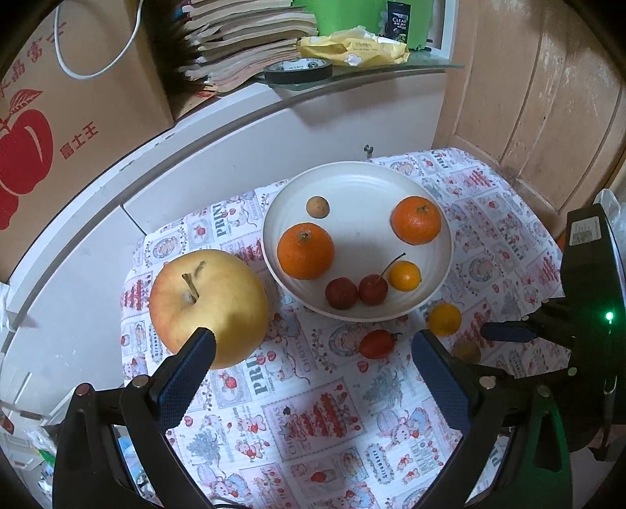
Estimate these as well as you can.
Input: Taking the white plate near <364, 193> as reference, does the yellow apple lie to the right or left of it in the picture?
Output: left
Input: Does the small orange fruit near <305, 251> measure wider than 2.4 cm?
Output: yes
Input: Given the location of the small orange fruit near <305, 251>, what camera-frame translation (left/right, up/down, forward/back) would bring the white plate near <364, 193> to it? Give it in centimeters.
Output: left 6.8 cm; down 7.3 cm; back 7.5 cm
Input: To bring the yellow apple over to the white plate near <364, 193>, does the robot need to move it down or up in the image?
Output: up
Input: Taking the white plate near <364, 193> as the reference, is the yellow apple closer or farther from the camera's point of view?
Output: closer
